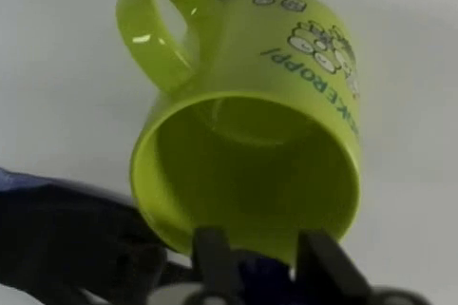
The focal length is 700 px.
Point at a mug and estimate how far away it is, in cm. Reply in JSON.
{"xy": [246, 160], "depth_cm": 34.1}
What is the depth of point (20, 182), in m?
0.417
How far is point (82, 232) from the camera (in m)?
0.416
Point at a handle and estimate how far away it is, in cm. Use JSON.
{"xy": [165, 58], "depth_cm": 25.4}
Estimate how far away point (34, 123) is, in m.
0.391
